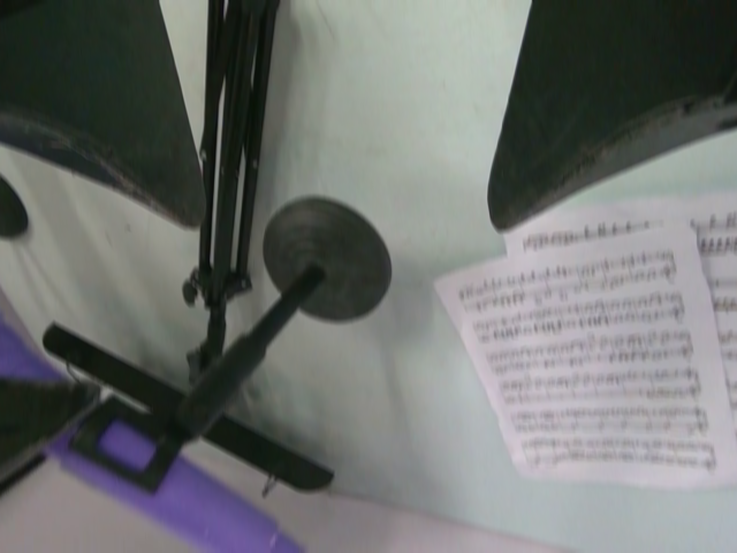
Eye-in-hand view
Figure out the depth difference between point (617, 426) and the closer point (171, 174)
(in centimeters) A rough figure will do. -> Measured from the camera, point (617, 426) sits behind point (171, 174) by 38 cm.
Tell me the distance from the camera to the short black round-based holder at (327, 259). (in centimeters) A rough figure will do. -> The z-distance from the camera to the short black round-based holder at (327, 259) is 38 cm.
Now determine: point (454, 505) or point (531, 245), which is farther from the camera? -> Ranking point (454, 505) and point (531, 245) by depth, the farther comes out as point (454, 505).
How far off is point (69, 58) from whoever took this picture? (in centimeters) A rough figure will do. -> Seen from the camera, point (69, 58) lies at a depth of 7 cm.
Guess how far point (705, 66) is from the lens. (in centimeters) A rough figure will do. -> Point (705, 66) appears at a camera distance of 6 cm.
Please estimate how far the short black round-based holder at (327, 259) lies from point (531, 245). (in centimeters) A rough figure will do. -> The Euclidean distance from the short black round-based holder at (327, 259) to point (531, 245) measures 18 cm.
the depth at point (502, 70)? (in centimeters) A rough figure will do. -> Seen from the camera, point (502, 70) lies at a depth of 36 cm.
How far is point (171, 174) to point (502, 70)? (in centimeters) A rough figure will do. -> The distance from point (171, 174) to point (502, 70) is 31 cm.
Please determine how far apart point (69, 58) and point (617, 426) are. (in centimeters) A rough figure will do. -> A straight line from point (69, 58) to point (617, 426) would be 55 cm long.
